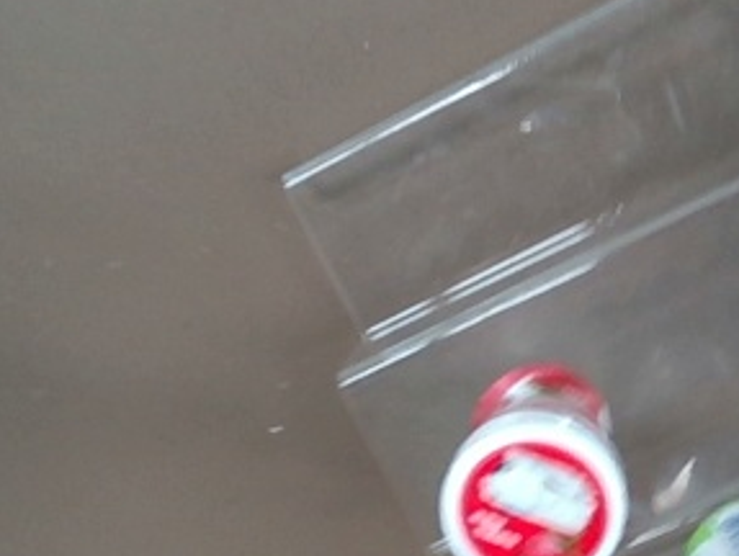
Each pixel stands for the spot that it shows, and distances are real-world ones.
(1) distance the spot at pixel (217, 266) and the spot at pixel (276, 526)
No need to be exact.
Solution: approximately 13 centimetres
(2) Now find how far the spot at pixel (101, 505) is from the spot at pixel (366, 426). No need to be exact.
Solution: approximately 19 centimetres
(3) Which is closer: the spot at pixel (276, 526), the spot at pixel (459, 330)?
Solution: the spot at pixel (459, 330)
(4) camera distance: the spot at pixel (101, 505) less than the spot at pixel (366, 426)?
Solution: no
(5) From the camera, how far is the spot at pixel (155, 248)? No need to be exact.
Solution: approximately 48 centimetres
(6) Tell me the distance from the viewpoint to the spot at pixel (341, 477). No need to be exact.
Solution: approximately 48 centimetres
